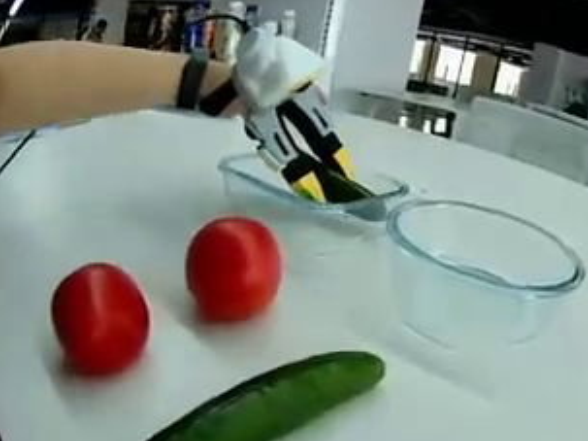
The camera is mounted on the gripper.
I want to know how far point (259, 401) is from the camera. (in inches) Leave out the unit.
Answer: 7.2
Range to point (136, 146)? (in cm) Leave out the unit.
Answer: 82.2
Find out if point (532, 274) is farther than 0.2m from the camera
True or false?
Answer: true
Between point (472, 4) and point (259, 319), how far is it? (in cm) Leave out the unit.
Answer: 689.0
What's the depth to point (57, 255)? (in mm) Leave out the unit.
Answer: 379
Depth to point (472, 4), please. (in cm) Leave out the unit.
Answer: 550.9
